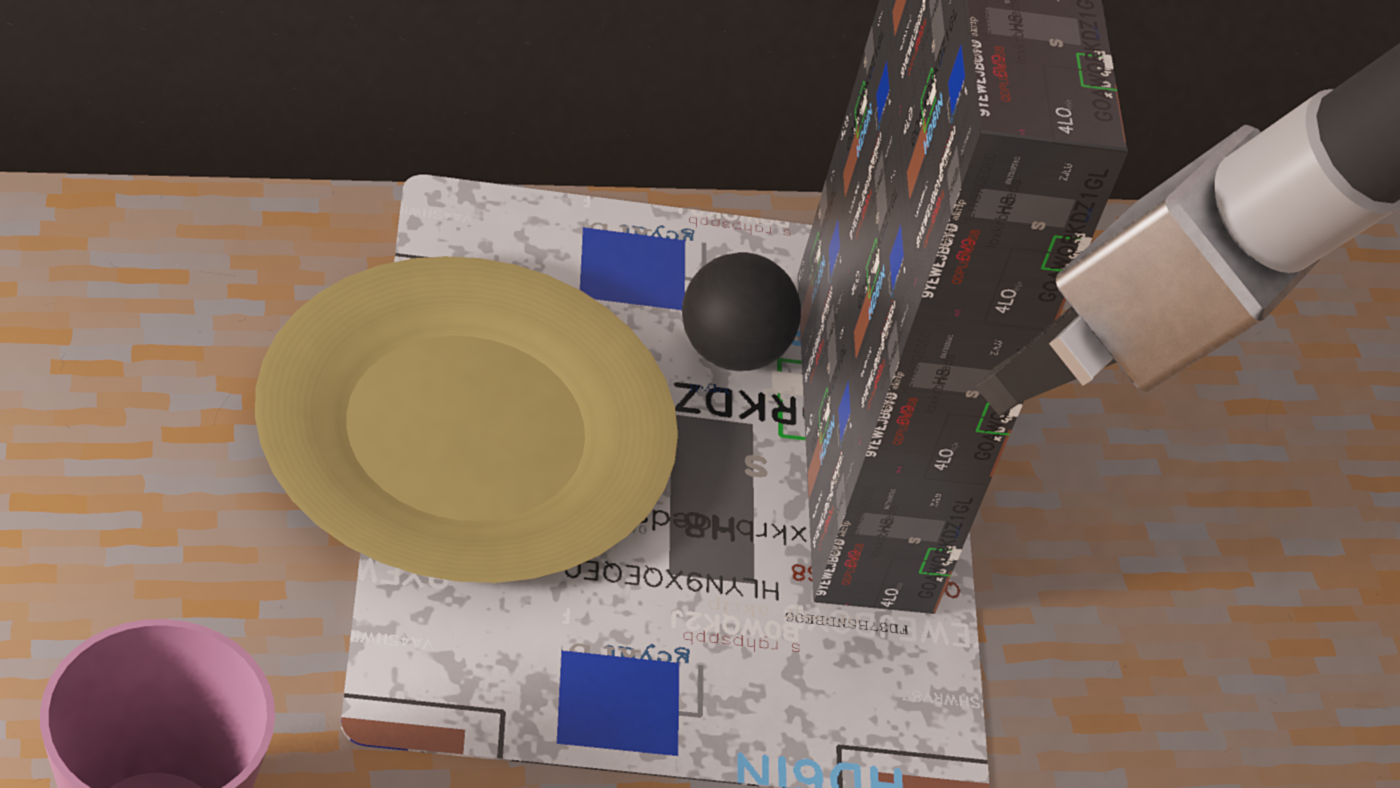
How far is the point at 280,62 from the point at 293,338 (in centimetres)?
40.4

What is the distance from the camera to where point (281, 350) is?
1182mm

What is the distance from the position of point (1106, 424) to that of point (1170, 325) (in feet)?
1.314

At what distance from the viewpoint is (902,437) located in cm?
107.1

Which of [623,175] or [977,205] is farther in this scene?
[623,175]

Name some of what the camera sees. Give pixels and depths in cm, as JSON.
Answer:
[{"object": "plate", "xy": [466, 419], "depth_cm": 118.8}]

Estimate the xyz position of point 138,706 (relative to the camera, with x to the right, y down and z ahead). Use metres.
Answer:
(-0.220, 0.123, 1.013)

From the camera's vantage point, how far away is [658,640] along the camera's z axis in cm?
113.1

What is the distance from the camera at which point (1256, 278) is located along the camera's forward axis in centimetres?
85.1

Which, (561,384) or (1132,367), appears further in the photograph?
(561,384)

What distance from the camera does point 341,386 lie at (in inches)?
46.64

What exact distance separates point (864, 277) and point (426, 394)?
0.216 meters

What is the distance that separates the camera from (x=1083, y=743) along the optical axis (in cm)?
113.7

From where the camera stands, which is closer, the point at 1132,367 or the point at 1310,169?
the point at 1310,169

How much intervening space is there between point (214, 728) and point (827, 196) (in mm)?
400

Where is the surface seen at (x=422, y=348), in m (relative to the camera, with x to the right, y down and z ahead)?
(-0.130, -0.021, 1.211)

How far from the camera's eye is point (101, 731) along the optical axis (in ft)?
3.312

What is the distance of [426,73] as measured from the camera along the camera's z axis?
1.571 metres
